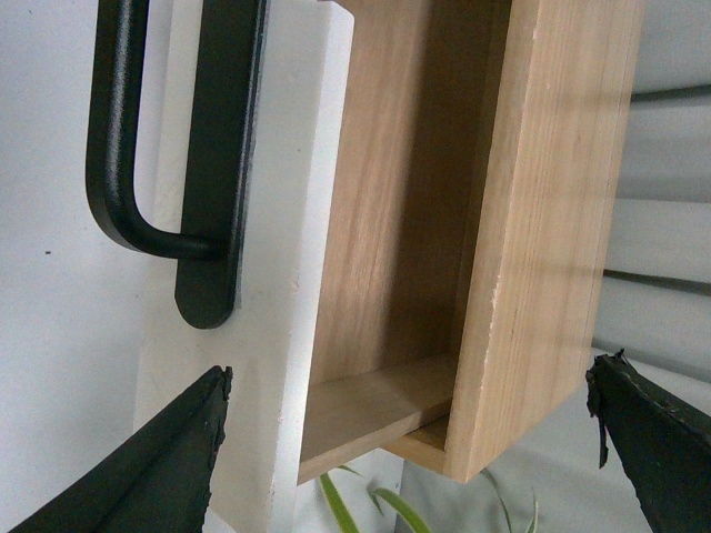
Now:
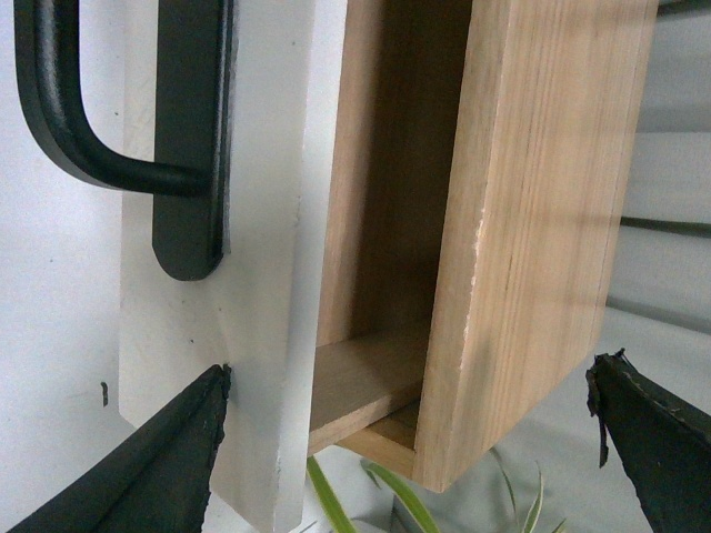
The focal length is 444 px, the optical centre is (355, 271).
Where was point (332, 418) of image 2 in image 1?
[384, 425]
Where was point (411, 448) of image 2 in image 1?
[442, 449]
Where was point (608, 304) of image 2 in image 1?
[593, 345]
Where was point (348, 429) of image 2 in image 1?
[394, 434]
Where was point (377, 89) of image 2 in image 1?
[409, 169]
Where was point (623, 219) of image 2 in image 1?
[606, 271]
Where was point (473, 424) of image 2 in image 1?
[488, 434]
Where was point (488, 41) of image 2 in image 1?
[504, 162]
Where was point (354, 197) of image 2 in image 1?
[389, 253]
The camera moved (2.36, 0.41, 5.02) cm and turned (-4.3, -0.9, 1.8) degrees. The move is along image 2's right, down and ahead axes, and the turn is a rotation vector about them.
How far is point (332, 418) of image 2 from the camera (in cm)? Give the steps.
Same point in image 1: (384, 425)
Lens distortion: small
Without the rotation = (384, 425) rotated by (4.3, 0.9, -1.8) degrees = (394, 388)
Disparity in x = 394 - 332 = 62 px
Pixels from centre = 394 - 355 = 39 px
Depth = (focal length × move right - pixels from centre × move ahead) / disparity = (444 × 2.36 - 39 × 5.02) / 62 = (1047.84 - 195.78) / 62 = 852.06 / 62 = 13.7 cm
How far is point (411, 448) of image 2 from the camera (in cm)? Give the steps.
Same point in image 1: (442, 449)
Lens distortion: small
Without the rotation = (442, 449) rotated by (4.3, 0.9, -1.8) degrees = (452, 409)
Disparity in x = 452 - 411 = 41 px
Pixels from centre = 452 - 355 = 97 px
Depth = (focal length × move right - pixels from centre × move ahead) / disparity = (444 × 2.36 - 97 × 5.02) / 41 = (1047.84 - 486.94) / 41 = 560.9 / 41 = 13.7 cm
